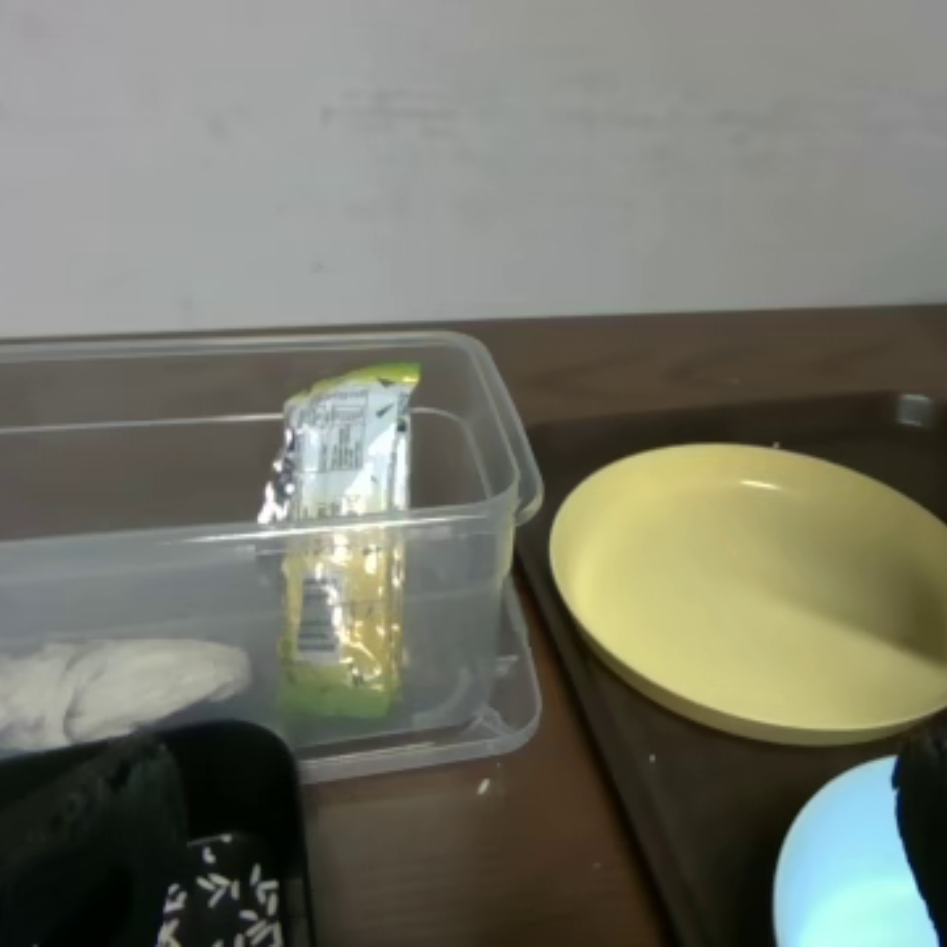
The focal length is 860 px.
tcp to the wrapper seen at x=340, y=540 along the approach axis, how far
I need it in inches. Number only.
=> 5.4
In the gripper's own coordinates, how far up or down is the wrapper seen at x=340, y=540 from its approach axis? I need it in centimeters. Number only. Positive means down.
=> 5.1
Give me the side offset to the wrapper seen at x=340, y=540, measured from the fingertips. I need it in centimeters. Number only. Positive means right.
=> -5.4
